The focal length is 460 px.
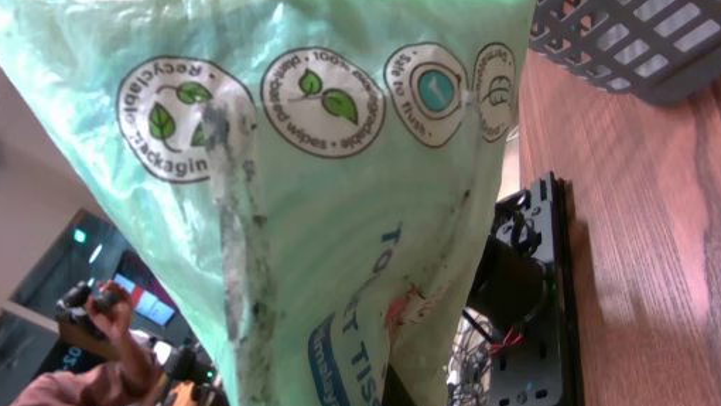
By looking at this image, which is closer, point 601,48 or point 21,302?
point 601,48

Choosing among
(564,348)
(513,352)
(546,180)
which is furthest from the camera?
(546,180)

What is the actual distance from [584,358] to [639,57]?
240 millimetres

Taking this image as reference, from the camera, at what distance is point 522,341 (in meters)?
0.38

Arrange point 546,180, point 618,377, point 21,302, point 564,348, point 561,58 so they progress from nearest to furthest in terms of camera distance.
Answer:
point 618,377
point 564,348
point 561,58
point 546,180
point 21,302

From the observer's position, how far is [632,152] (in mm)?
427

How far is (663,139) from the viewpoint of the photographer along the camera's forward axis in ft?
1.32

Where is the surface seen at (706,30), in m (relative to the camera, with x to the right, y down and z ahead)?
(0.253, -0.126, 0.355)

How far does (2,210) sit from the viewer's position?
3133mm

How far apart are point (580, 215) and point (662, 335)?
150 millimetres

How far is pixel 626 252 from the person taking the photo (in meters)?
0.37

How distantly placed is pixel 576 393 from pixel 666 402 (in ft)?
0.20

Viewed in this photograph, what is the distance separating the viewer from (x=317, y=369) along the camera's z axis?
5.9 cm

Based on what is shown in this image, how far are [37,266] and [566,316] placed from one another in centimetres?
379.9

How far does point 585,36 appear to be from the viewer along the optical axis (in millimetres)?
375

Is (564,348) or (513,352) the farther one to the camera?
(513,352)

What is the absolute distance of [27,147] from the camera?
323.0cm

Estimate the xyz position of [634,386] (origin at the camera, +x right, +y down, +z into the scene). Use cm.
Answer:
(18.0, 12.2, 31.0)

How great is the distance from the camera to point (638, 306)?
339mm

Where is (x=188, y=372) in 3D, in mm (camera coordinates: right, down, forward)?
(-487, 480, 1251)

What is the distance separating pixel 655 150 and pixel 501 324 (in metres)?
0.20

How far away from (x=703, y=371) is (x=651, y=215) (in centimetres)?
13.1

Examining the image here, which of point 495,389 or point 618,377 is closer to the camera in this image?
point 618,377
